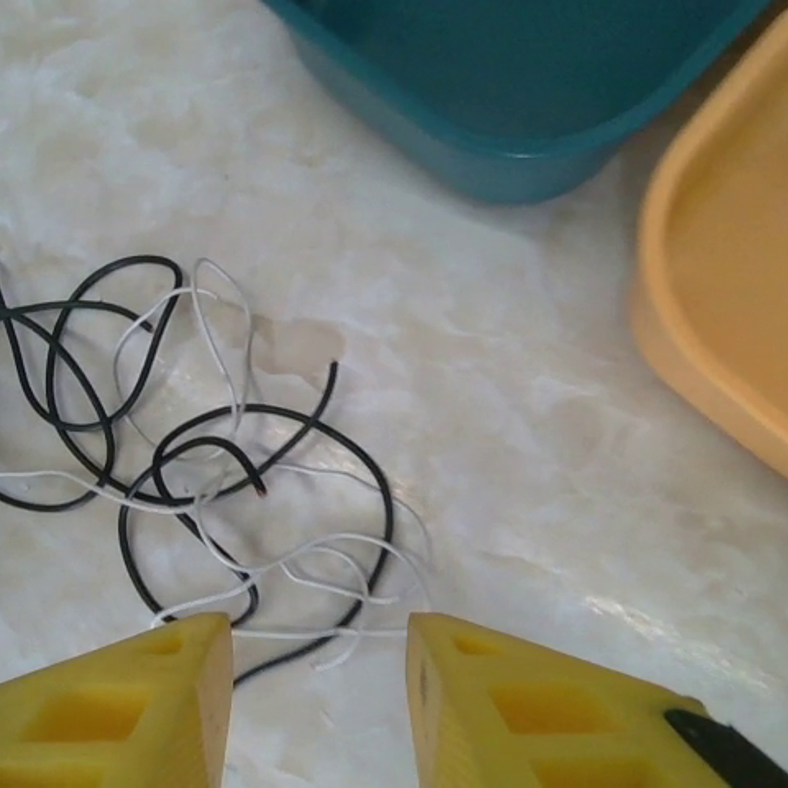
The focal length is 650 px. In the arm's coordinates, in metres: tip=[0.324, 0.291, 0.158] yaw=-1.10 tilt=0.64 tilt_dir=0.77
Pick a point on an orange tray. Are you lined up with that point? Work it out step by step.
Orange tray: pixel (736, 294)
Where the gripper would land if lowered straight down: (403, 559)
Offset right in the image ≈ 0.117 m
Offset up in the image ≈ 0.091 m
Image right, in the arm's axes = (cos(yaw), sin(yaw)) = (cos(-1.10), sin(-1.10)) = (0.454, -0.891)
Image up, in the arm's axes = (-sin(yaw), cos(yaw)) = (0.891, 0.454)
Move = offset right * image right + offset up * image up = 0.117 * (0.454, -0.891) + 0.091 * (0.891, 0.454) = (0.134, -0.063) m
New position = tip + move = (0.324, 0.291) + (0.134, -0.063) = (0.458, 0.228) m
Distance to move = sqrt(0.134^2 + (-0.063)^2) = 0.148 m
Lined up (within 0.02 m)? 0.148 >= 0.02, so no
